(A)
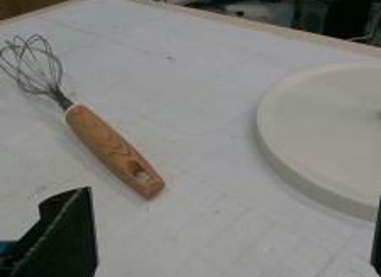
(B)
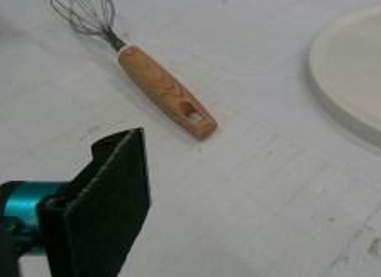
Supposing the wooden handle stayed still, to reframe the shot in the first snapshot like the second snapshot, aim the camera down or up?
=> down
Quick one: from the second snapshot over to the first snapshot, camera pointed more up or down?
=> up
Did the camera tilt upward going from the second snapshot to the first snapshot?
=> yes
